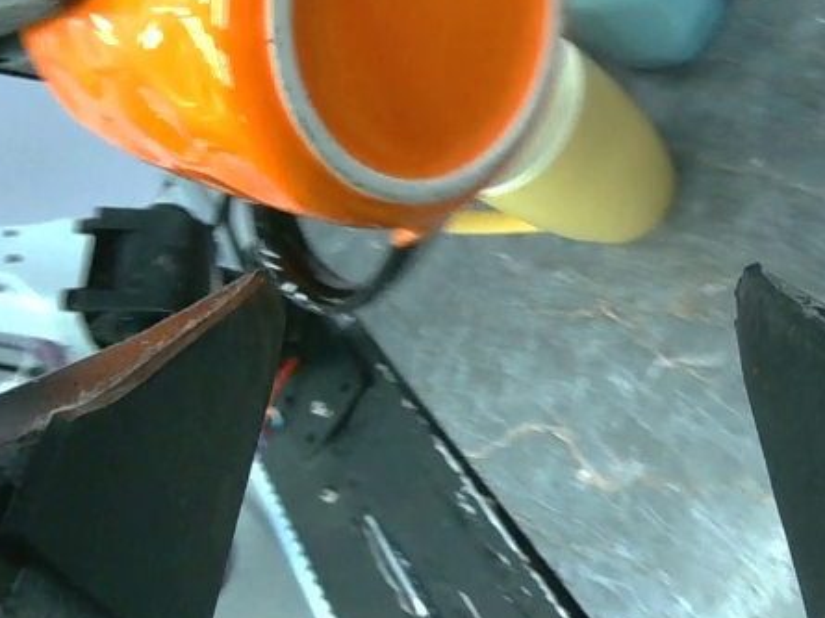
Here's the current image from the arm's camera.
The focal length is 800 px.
Moving your eyes upward from the bottom of the picture, which do you hit first: the orange mug or the yellow cup? Answer: The yellow cup.
To get the orange mug sliding toward the yellow cup, which side of it do I hit, right or left, camera view? Answer: Left.
Seen from the camera, does reaching the yellow cup from its left put the hand between the orange mug and the yellow cup? Answer: Yes.
If the yellow cup is ranked as less distant from the camera than the orange mug, is that ranking wrong or correct? Answer: Wrong.
